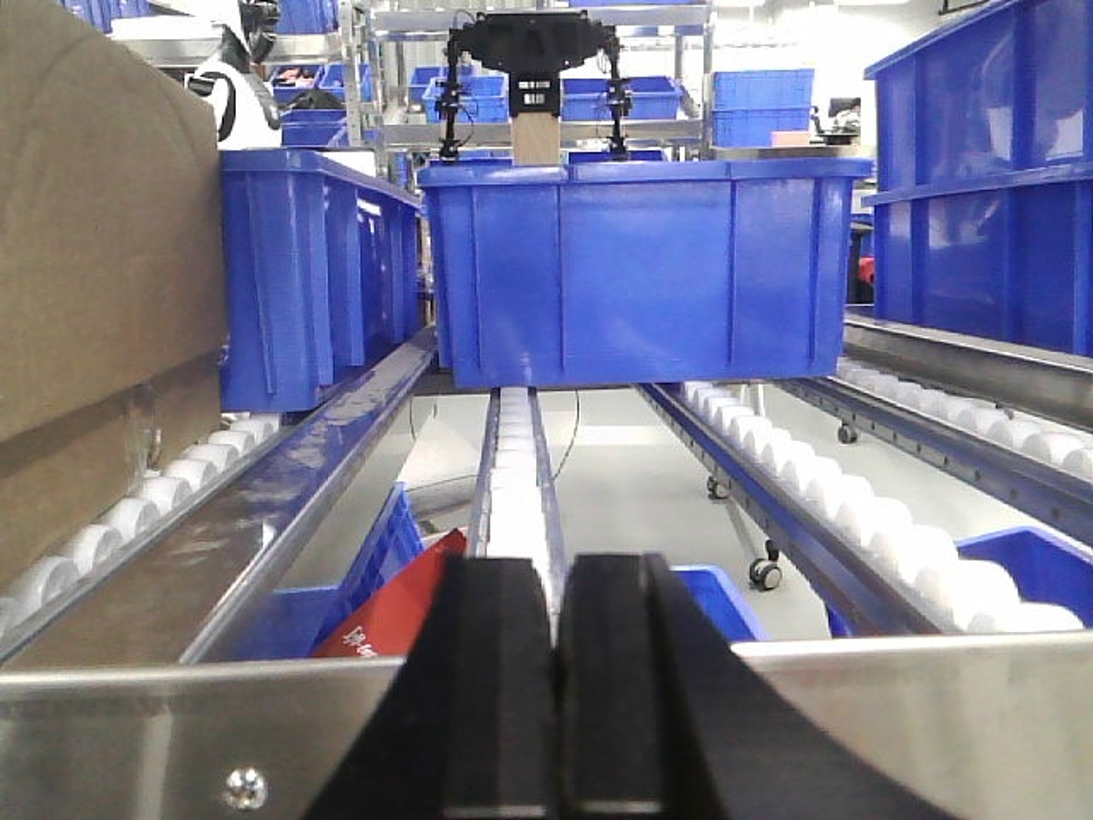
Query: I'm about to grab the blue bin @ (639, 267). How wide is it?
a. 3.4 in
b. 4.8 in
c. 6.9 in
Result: c. 6.9 in
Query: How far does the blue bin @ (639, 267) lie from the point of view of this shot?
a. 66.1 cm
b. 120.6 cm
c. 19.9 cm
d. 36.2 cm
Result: a. 66.1 cm
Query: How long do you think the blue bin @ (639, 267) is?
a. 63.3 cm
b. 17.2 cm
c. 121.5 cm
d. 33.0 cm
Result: d. 33.0 cm
